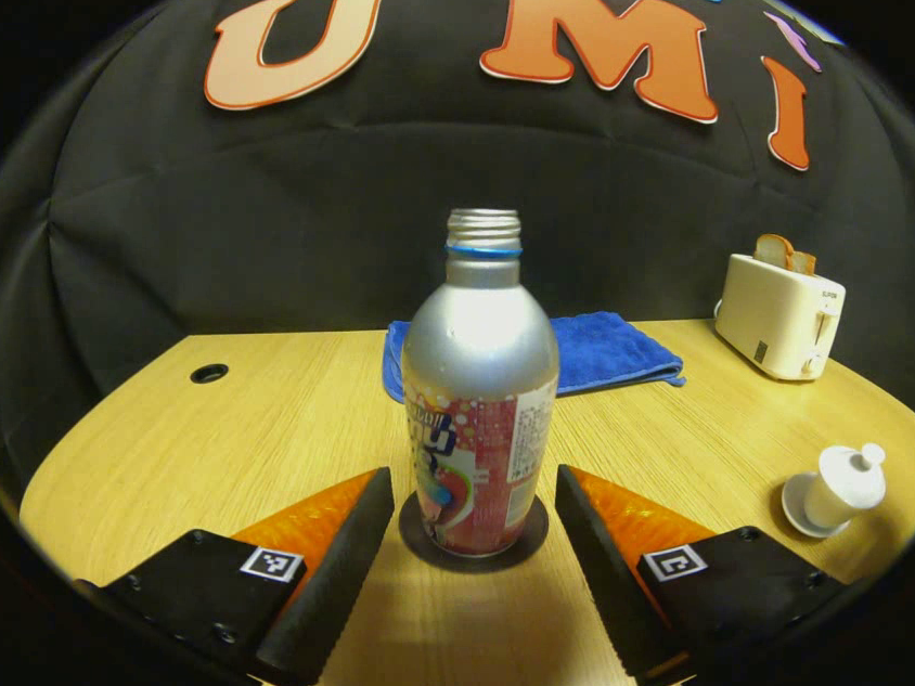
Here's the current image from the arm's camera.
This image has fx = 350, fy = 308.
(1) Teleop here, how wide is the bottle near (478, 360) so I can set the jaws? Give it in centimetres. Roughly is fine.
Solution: 5 centimetres
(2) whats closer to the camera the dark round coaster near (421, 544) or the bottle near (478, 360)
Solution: the bottle
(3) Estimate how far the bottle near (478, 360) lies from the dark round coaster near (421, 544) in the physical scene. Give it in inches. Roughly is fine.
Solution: 5 inches
